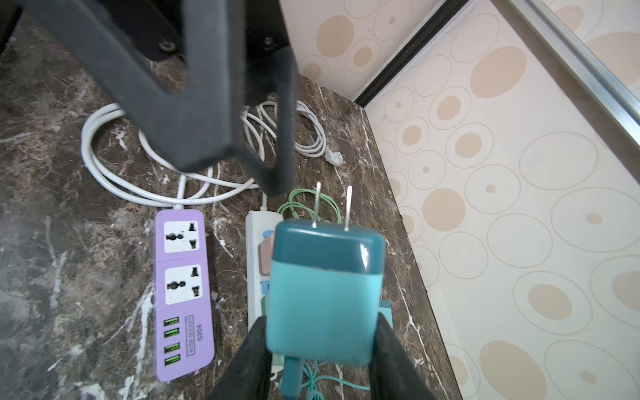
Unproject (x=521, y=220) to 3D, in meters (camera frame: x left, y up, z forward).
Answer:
(-0.416, -0.043, 0.462)

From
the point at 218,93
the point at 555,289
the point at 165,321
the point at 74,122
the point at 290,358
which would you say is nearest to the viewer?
the point at 218,93

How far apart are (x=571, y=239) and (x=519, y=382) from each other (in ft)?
0.92

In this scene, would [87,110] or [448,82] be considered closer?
[87,110]

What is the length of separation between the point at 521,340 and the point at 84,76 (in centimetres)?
83.5

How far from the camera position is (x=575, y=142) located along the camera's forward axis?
1.348ft

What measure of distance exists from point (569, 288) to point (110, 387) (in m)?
0.67

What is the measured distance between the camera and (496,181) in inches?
19.74

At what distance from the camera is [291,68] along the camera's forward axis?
0.13 meters

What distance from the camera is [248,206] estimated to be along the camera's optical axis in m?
0.36

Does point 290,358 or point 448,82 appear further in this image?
point 448,82

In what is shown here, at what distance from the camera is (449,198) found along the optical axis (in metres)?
0.57

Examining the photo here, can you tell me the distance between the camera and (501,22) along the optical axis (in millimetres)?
516

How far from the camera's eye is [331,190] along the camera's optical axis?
49.2cm

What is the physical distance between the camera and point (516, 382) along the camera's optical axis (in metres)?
0.45

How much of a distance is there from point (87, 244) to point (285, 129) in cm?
25.4

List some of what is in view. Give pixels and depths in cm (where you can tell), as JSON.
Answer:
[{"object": "teal plug", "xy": [325, 283], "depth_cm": 7.9}, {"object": "teal cable", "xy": [290, 376]}, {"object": "white power strip", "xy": [257, 242], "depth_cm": 31.1}, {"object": "purple power strip", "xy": [183, 294], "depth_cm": 23.4}]

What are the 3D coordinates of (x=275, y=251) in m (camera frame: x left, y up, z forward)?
(0.016, -0.018, 0.081)
